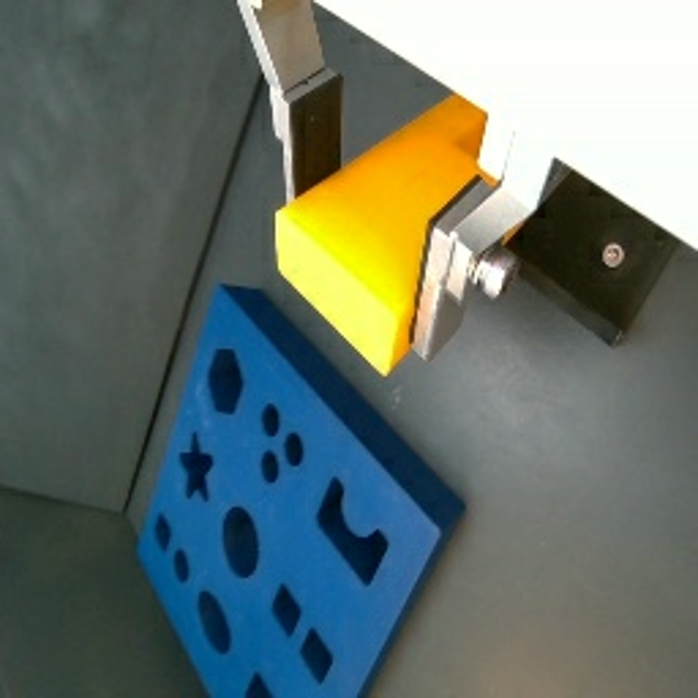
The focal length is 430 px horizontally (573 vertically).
Q: Is the point at 47,268 farther from the camera than the point at 527,257?
A: Yes
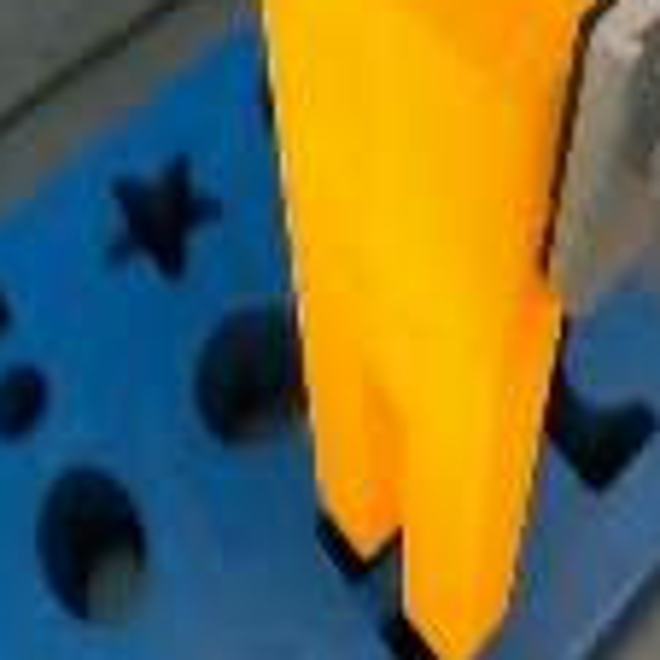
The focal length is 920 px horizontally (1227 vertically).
Q: Is the point at 324,119 farther from the camera than the point at 8,598?
A: No
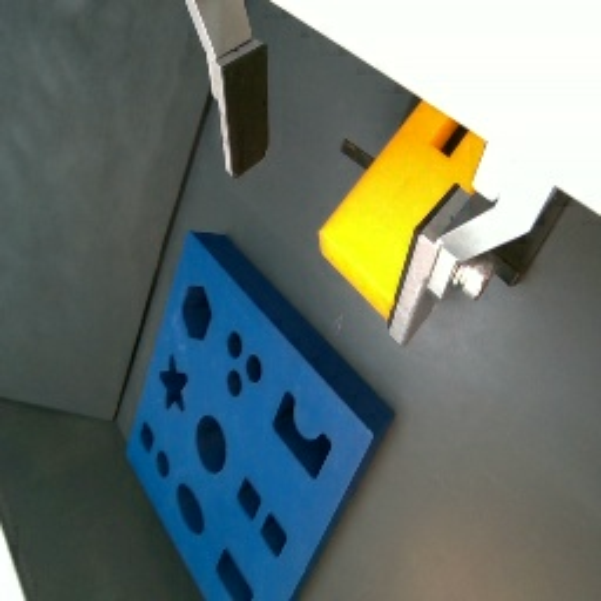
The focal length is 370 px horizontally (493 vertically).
Q: Is the point at 73,99 farther from the camera than the point at 555,271?
A: Yes
